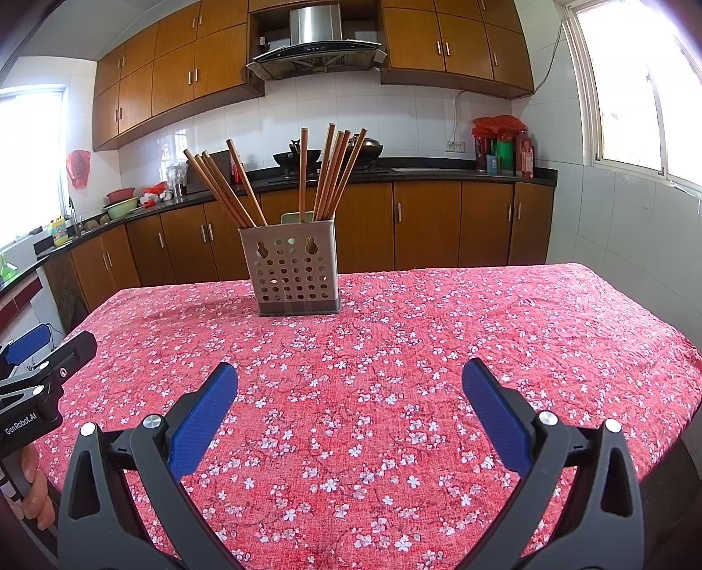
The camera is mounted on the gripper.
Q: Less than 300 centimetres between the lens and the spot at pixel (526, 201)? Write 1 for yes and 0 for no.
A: 1
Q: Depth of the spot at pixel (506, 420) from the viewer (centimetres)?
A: About 6.8 centimetres
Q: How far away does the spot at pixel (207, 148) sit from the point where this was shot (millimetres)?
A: About 1785 millimetres
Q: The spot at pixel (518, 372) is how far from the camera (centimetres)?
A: About 25.4 centimetres
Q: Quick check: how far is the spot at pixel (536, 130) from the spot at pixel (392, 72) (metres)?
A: About 1.144 metres
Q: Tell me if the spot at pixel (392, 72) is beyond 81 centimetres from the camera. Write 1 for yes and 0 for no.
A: 1
